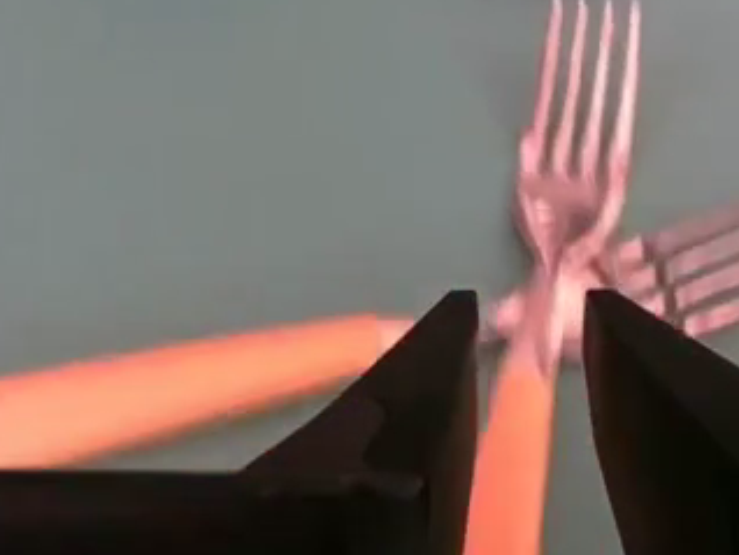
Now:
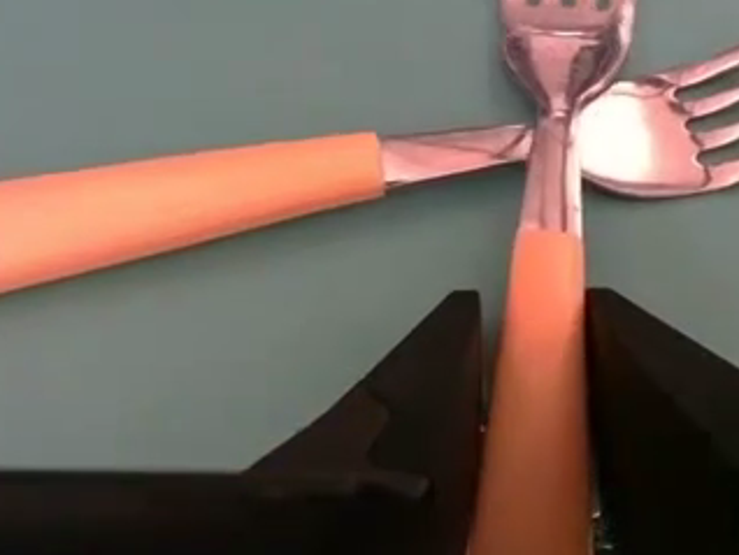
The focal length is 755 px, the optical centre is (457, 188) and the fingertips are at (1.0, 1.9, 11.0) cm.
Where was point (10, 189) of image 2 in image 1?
[76, 374]
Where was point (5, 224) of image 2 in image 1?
[72, 405]
